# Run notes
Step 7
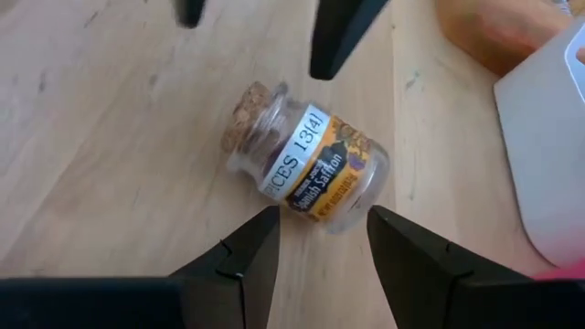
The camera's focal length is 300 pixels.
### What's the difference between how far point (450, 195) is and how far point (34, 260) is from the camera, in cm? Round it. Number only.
10

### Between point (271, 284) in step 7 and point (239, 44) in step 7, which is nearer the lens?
point (271, 284) in step 7

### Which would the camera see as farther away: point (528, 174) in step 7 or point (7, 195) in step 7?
point (528, 174) in step 7

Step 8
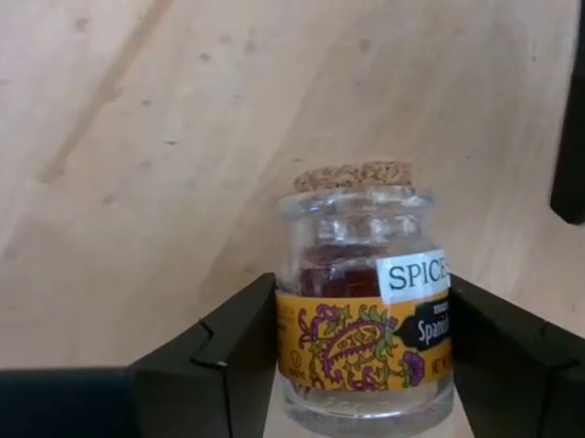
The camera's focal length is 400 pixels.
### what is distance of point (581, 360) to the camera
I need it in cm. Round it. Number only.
6

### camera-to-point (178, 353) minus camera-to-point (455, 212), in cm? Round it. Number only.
-7

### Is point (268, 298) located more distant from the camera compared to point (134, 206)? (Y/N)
N

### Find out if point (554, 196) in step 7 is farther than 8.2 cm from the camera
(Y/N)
Y

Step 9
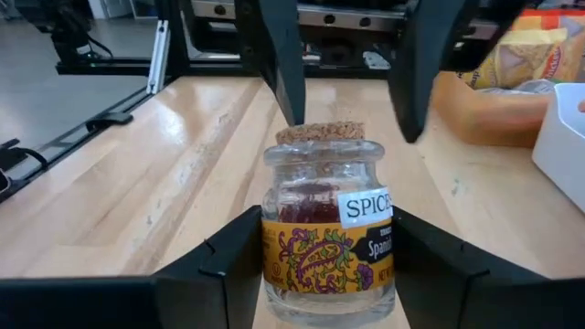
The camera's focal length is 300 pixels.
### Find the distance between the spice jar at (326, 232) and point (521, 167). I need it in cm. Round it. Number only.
34

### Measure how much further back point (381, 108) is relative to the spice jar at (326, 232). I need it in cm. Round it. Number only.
39

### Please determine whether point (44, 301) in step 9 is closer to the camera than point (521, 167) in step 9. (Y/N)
Y

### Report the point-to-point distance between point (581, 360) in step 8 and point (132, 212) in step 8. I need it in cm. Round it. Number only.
11

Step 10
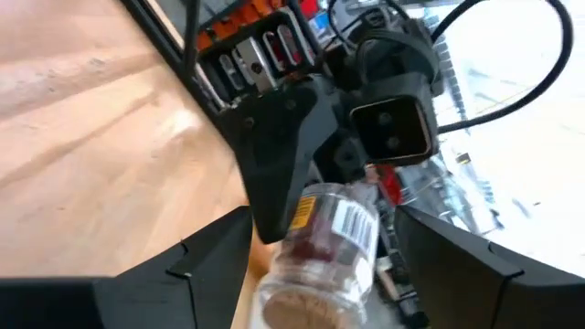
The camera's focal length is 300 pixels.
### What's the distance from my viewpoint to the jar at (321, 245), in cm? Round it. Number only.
11

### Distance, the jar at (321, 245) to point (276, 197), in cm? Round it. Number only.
3

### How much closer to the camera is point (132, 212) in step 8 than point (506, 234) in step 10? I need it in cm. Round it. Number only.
446

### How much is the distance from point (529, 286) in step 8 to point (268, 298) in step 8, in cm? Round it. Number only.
10

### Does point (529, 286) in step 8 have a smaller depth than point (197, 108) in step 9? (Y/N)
Y

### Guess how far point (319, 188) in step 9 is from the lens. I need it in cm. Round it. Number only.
8

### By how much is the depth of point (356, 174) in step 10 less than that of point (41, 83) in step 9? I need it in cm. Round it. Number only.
274

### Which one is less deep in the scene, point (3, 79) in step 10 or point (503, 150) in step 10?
point (3, 79) in step 10

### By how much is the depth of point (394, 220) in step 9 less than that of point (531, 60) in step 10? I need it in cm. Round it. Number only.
323

